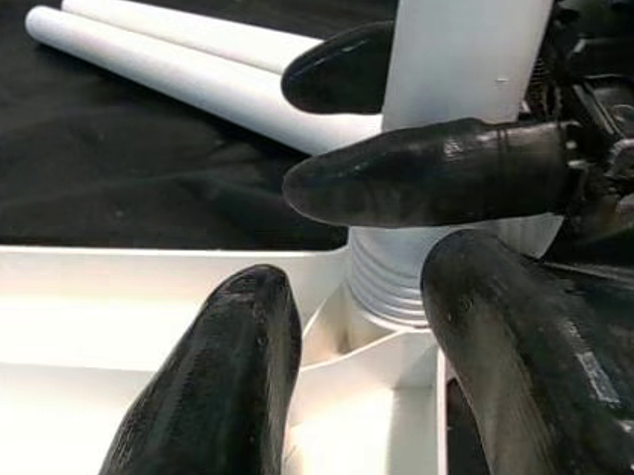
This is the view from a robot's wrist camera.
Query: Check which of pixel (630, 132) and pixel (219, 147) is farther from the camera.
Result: Pixel (219, 147).
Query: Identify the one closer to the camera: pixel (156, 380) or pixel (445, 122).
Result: Pixel (156, 380).
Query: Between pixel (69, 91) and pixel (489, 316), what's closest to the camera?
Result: Pixel (489, 316).
